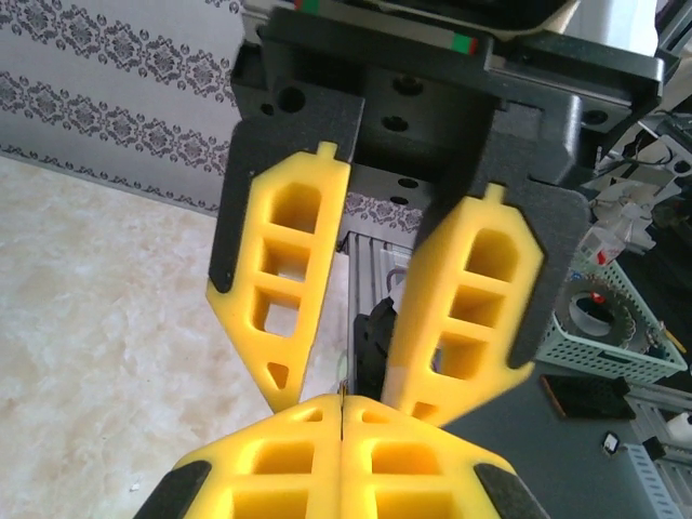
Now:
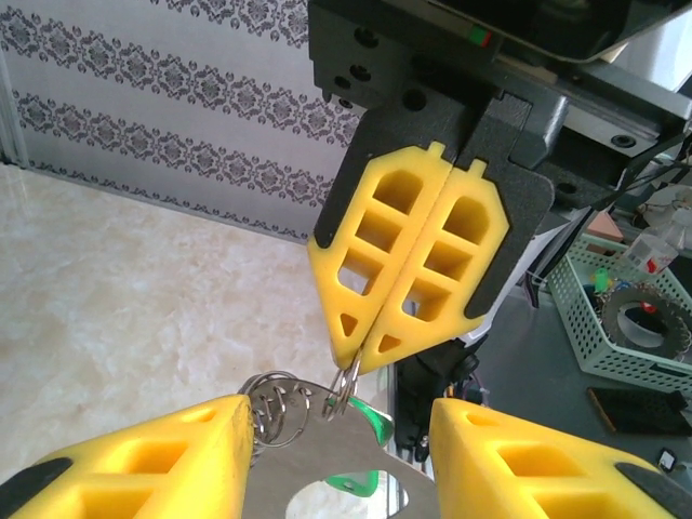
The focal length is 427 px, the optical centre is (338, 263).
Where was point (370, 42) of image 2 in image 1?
moved
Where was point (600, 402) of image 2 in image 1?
[552, 389]
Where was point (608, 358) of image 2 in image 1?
[560, 346]
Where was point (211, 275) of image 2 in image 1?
[163, 260]
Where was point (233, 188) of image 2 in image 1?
[189, 170]
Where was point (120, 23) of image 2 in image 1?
out of view
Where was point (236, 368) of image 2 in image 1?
[188, 358]
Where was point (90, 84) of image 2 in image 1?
[26, 49]
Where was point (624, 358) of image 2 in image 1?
[575, 346]
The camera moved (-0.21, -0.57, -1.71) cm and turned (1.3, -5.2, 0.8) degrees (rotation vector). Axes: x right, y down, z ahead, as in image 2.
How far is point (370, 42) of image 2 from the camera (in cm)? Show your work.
Same point in image 1: it moved, so can't triangulate
Depth by eye ≈ 11.6 cm
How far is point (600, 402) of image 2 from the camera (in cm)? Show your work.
Same point in image 1: (552, 389)
Lens distortion: small
Without the rotation = (552, 389) rotated by (-1.3, 5.2, -0.8) degrees = (607, 403)
Disparity in x = 607 - 600 = 7 px, too small to triangulate
Depth by eye ≈ 66.3 cm
